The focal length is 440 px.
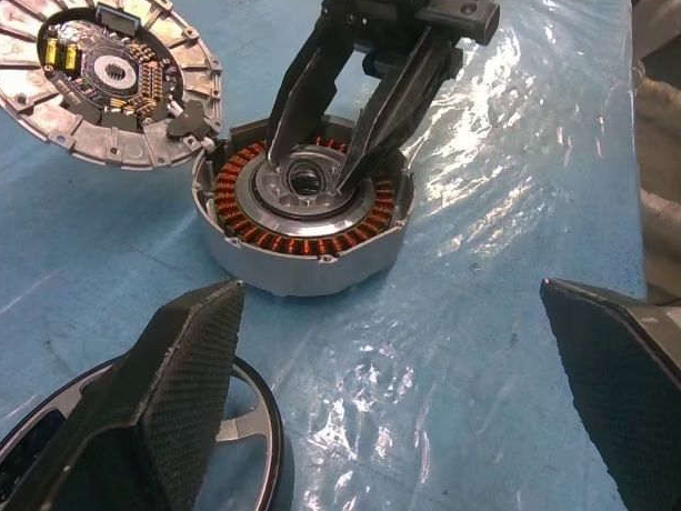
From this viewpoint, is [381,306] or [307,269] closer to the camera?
[307,269]

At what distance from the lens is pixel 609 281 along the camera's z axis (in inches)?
8.23

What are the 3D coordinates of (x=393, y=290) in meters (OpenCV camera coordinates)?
(0.023, 0.015, 0.189)

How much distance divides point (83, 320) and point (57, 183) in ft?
0.274

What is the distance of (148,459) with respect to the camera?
0.060m

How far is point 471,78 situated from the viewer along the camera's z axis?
33.0cm

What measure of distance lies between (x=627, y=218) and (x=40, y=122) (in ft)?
0.928

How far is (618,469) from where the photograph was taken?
75 millimetres

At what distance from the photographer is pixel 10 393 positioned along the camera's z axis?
0.145 m

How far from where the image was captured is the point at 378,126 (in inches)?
6.66

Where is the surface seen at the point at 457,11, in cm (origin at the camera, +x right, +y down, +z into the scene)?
(4.4, -9.3, 16.4)

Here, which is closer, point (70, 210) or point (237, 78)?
point (70, 210)

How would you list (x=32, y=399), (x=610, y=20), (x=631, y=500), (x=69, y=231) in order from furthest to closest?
(x=610, y=20) > (x=69, y=231) > (x=32, y=399) > (x=631, y=500)

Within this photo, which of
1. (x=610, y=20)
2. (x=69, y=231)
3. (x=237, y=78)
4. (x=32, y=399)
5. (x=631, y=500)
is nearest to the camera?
(x=631, y=500)

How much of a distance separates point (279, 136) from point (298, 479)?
0.132 m

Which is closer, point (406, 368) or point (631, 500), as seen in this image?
point (631, 500)

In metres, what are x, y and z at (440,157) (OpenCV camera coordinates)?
(0.059, -0.058, 0.258)

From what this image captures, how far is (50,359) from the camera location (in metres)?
0.154

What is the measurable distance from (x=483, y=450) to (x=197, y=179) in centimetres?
14.9

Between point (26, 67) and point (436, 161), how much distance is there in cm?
19.6

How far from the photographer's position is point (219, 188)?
0.606 feet

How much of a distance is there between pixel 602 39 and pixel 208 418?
500mm

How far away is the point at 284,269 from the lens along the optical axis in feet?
0.523
